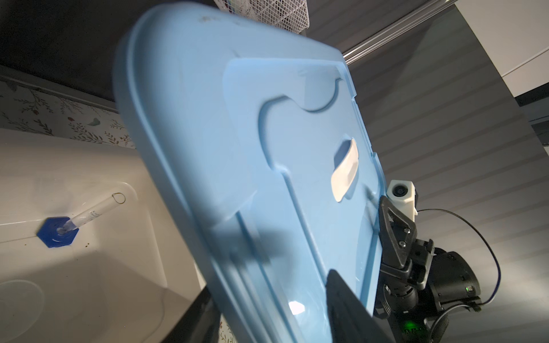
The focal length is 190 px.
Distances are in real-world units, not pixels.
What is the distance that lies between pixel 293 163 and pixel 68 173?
274mm

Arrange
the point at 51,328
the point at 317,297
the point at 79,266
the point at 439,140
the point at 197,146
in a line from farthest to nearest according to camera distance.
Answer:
the point at 439,140, the point at 79,266, the point at 51,328, the point at 317,297, the point at 197,146

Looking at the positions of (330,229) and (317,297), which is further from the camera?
(330,229)

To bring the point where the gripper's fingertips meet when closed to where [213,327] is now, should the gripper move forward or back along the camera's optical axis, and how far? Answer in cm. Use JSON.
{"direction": "back", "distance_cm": 1.8}

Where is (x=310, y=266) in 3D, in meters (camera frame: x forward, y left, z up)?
(0.113, -0.021, -0.052)

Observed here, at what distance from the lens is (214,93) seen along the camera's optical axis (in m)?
0.070

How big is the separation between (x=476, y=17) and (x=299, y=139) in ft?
2.848

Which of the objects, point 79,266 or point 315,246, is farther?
point 79,266

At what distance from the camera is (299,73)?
0.454 feet

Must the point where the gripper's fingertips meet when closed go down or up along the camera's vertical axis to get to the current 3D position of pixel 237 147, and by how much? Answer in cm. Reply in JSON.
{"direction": "up", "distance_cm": 6.0}

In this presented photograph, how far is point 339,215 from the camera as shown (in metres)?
0.155

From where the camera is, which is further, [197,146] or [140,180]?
[140,180]

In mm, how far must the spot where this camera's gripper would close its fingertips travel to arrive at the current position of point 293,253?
17

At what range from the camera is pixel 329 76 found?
0.647 ft

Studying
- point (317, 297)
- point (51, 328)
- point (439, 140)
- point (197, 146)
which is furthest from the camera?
point (439, 140)

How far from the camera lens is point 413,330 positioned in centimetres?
28.1

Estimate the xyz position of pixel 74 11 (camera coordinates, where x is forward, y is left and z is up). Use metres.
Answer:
(0.292, 0.305, 0.228)

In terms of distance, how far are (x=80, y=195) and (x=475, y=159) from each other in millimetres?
927

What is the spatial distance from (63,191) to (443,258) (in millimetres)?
535

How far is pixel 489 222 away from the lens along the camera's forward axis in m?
0.558

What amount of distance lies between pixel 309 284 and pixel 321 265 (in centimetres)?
1.6

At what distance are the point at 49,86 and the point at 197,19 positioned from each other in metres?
0.499

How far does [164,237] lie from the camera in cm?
28.8

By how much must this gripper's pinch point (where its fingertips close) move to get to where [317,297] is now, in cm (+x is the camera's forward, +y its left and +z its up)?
(1.8, -2.5, -1.8)

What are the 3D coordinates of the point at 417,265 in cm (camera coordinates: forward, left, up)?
(24.2, -17.9, -11.1)

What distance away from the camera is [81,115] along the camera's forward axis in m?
0.376

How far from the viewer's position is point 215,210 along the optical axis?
6.7cm
